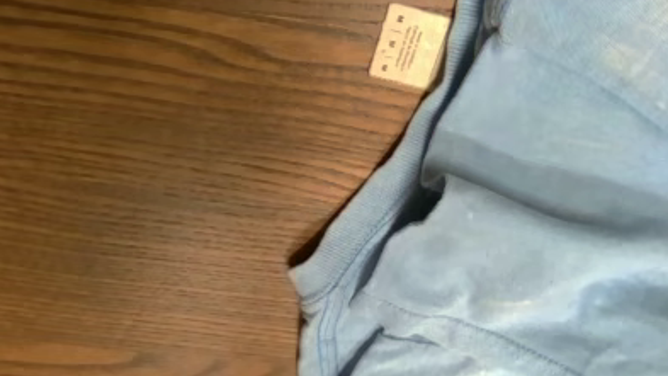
estimated width of the small white tag (inches) = 0.9
camera-nearest of the blue fabric at pixel column 599, row 303 and the small white tag = small white tag
